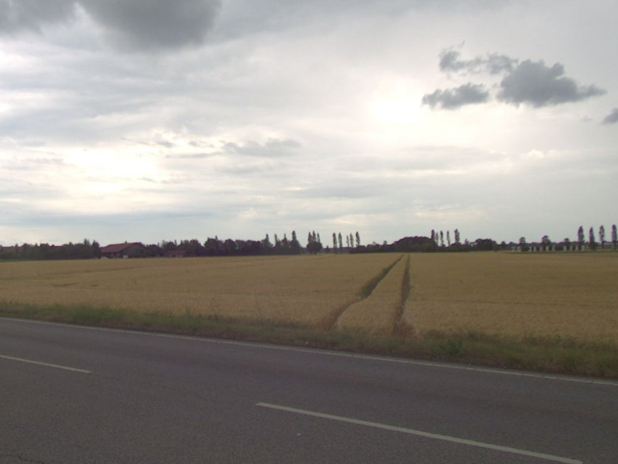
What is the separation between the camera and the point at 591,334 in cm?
1297

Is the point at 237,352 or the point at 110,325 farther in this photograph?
the point at 110,325

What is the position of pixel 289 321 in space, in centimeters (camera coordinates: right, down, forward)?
(-54, 226, 1609)

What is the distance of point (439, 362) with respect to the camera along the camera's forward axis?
9.68m

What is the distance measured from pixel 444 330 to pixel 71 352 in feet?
26.3

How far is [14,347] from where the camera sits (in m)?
10.6

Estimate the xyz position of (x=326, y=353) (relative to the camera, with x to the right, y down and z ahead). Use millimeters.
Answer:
(275, 2007, 10570)

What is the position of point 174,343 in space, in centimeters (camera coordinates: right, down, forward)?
(-263, 210, 1165)

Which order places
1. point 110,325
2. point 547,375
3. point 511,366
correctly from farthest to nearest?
1. point 110,325
2. point 511,366
3. point 547,375

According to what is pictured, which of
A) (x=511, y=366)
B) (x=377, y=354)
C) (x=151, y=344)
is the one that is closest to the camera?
(x=511, y=366)

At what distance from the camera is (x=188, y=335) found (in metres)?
12.8

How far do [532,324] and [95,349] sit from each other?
32.8ft

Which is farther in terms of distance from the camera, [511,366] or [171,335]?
[171,335]

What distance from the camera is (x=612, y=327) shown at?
14.1m

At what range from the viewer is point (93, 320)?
14825mm

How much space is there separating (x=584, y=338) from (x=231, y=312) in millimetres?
9635

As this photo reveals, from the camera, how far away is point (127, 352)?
10.1 meters

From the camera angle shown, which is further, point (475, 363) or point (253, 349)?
point (253, 349)

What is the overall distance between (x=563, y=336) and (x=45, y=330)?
11116mm

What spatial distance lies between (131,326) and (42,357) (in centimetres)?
464

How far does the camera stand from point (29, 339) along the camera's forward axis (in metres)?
11.9

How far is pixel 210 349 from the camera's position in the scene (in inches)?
431

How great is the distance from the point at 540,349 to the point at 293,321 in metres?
6.84
